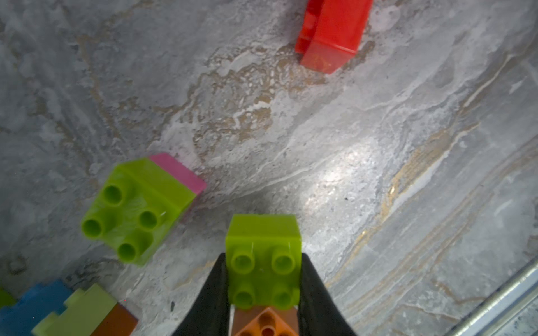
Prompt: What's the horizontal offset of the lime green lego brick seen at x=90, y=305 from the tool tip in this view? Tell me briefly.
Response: About 10.5 cm to the left, I think.

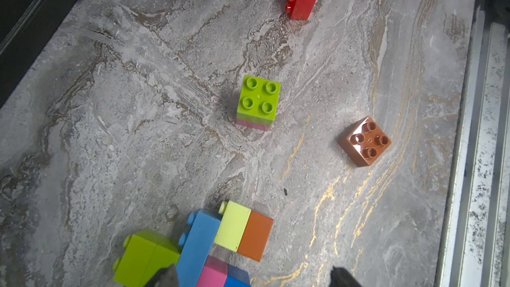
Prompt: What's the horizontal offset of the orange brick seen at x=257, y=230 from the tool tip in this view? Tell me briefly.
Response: About 0.3 cm to the right, I think.

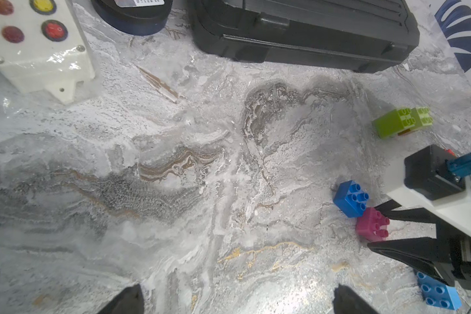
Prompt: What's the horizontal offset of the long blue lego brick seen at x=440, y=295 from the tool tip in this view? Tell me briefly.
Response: About 26.4 cm to the right, I think.

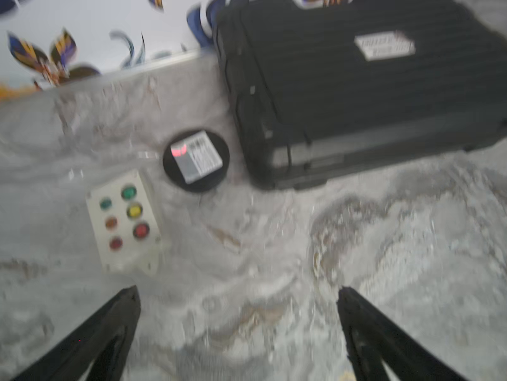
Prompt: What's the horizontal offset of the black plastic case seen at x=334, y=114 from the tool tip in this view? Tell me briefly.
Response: About 9.8 cm to the right, I think.

